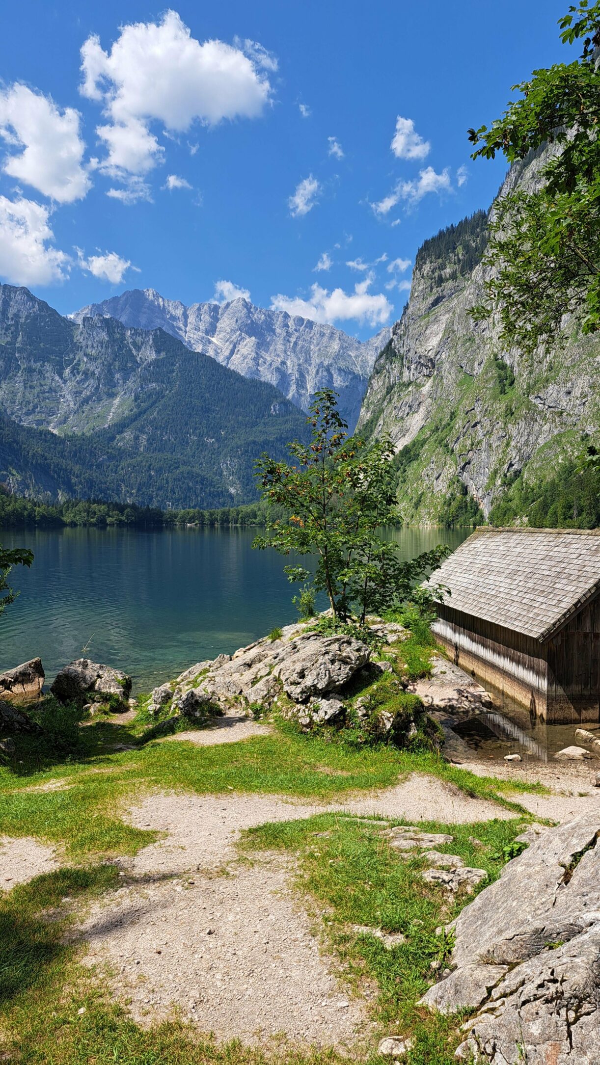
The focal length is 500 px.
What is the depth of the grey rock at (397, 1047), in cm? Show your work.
Edge pixels: (378, 1044), (411, 1047)
True size ≈ 35.6 cm
Size in the image = √((411 - 378)² + (1047 - 1044)²) = 33 px
Depth = focal length · true size / size in the image = 500 · 35.6 / 33 = 539.4 cm
